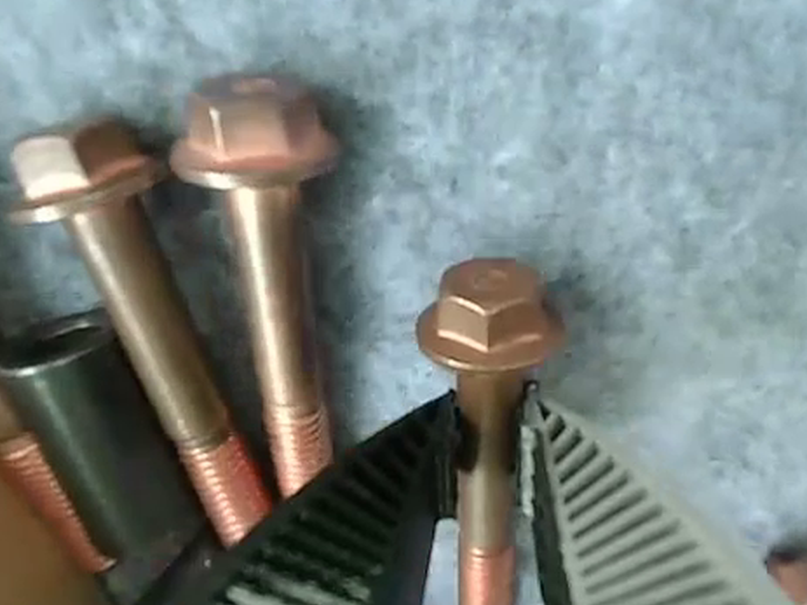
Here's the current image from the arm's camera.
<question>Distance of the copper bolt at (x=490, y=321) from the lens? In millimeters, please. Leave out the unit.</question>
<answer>102</answer>
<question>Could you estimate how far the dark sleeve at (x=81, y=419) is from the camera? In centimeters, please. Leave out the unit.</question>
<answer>12</answer>
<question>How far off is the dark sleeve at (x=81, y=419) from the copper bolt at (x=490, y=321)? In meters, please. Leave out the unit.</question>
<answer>0.06</answer>
